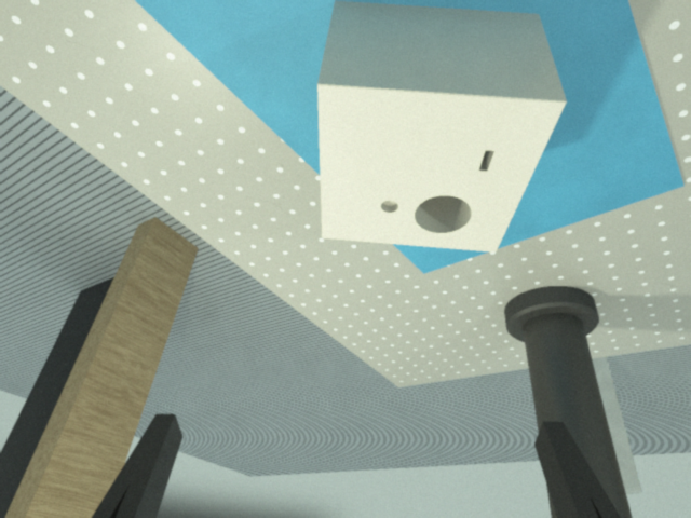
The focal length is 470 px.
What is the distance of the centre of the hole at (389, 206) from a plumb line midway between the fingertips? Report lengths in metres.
0.098
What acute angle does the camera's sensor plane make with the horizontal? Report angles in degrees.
54
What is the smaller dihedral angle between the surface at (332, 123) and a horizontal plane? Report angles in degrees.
0
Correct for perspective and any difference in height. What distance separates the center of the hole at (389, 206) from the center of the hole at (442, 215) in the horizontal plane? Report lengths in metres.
0.032
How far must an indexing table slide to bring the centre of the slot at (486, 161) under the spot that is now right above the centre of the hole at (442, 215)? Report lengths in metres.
0.046
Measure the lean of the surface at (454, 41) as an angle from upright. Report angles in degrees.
0
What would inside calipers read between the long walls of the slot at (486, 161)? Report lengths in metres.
0.005
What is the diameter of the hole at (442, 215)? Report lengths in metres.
0.033
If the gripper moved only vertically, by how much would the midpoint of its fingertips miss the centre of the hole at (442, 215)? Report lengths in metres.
0.110
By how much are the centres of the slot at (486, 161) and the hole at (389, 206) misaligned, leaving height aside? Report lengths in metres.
0.061
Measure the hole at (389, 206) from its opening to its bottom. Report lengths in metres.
0.006
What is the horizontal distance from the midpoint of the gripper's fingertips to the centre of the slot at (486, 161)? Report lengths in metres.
0.082
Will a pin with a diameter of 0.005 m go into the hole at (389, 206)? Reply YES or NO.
YES
